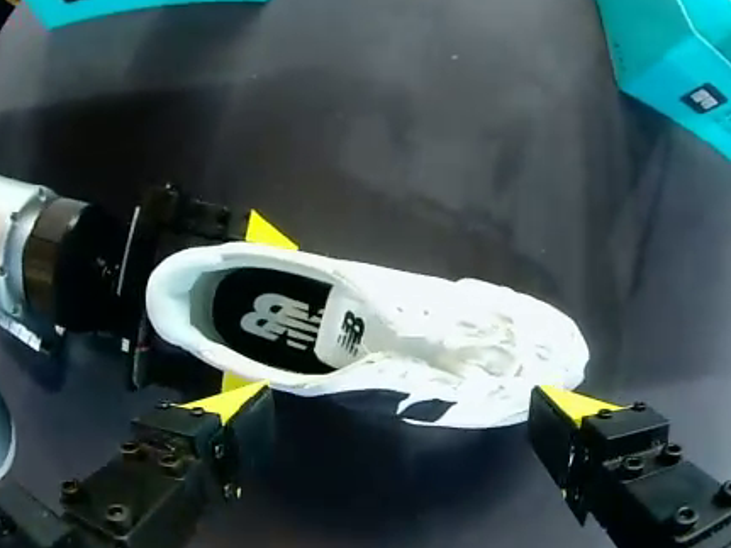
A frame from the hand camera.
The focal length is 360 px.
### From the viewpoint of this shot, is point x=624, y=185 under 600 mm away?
Yes.

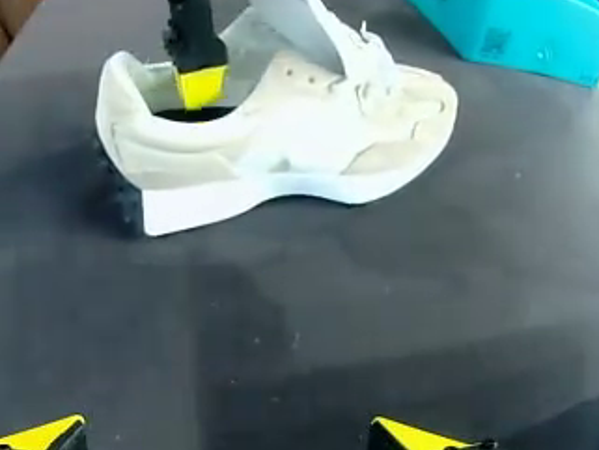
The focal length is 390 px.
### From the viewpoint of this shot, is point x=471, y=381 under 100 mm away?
No.

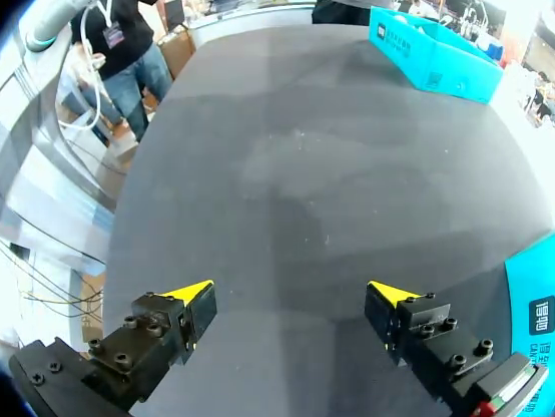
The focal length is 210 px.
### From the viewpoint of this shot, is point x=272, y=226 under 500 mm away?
Yes.

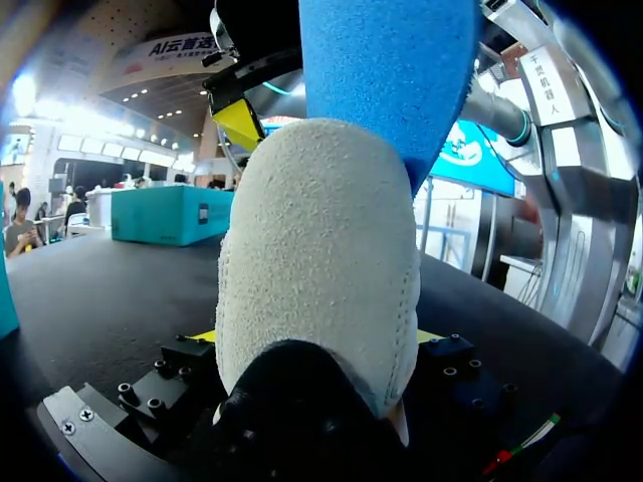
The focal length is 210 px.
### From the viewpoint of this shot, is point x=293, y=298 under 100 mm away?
Yes.

